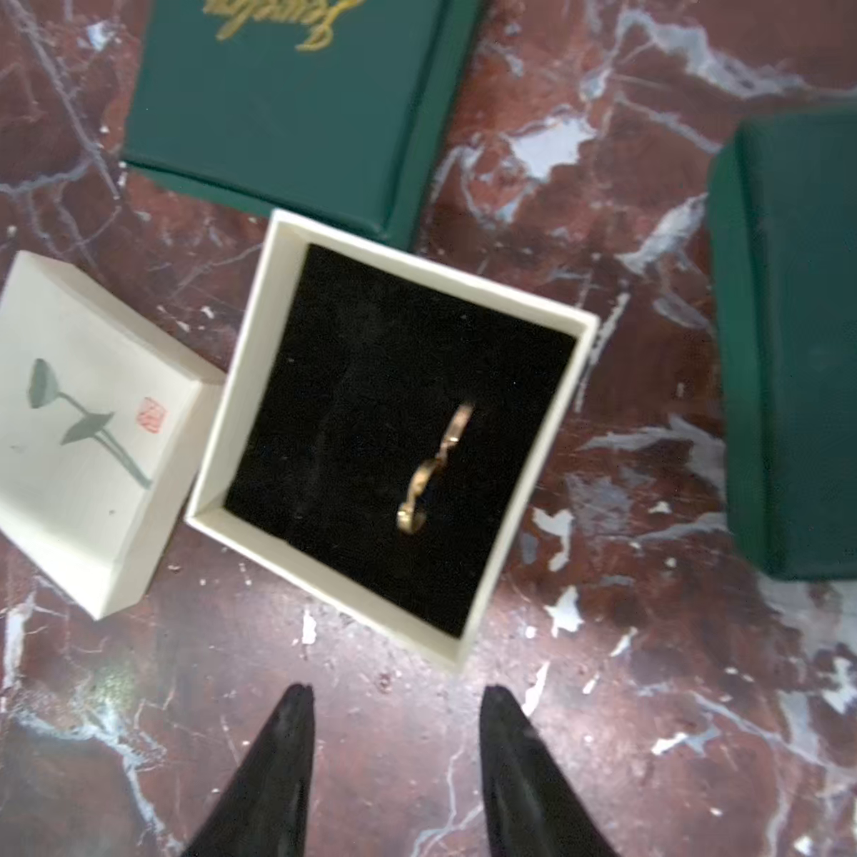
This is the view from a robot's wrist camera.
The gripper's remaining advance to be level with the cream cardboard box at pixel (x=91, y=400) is 86 mm.
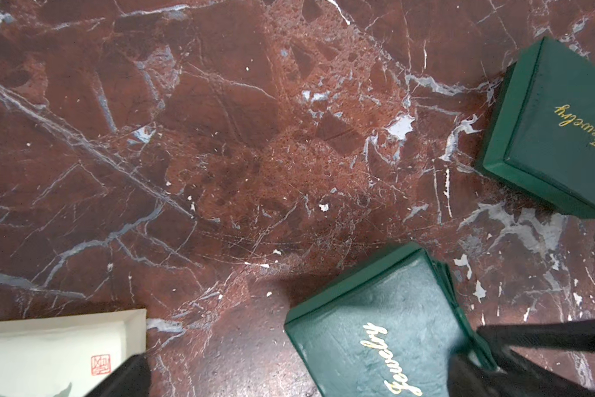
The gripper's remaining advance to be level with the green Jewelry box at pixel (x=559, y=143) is 119 mm.
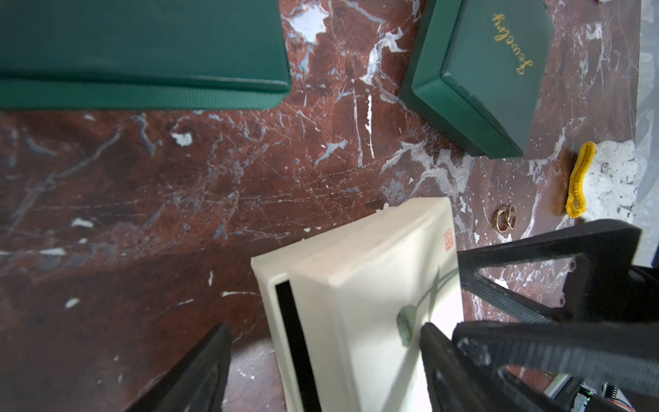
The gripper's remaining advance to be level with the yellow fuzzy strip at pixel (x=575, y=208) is 164 mm.
